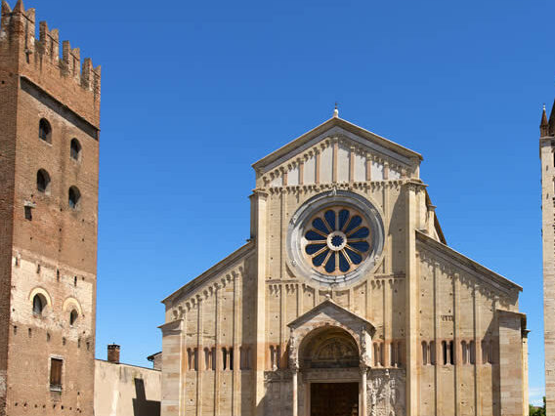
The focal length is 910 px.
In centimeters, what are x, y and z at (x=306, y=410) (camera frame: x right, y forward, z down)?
(116, 3661, 818)

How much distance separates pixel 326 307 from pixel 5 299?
12249mm

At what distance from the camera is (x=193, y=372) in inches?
1503

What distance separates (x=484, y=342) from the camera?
115 ft

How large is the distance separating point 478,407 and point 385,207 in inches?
351

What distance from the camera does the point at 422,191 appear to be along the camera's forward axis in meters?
38.0

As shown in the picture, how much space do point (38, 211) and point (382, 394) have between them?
50.3 ft

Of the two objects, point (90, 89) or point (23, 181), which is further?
point (90, 89)

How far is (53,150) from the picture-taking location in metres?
37.4

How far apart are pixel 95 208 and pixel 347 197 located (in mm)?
11089

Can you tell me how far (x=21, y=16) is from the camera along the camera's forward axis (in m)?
35.9

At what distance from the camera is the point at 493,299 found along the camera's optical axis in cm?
3547

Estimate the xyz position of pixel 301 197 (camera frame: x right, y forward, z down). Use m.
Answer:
(1.03, 39.10, -0.44)

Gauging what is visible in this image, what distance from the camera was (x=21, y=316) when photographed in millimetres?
33940

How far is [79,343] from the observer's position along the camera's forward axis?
124 ft

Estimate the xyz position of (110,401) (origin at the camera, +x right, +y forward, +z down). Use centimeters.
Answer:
(-756, 4127, 881)

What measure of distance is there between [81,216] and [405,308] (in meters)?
14.2

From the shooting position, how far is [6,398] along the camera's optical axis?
32.4m

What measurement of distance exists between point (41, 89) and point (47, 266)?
711 centimetres
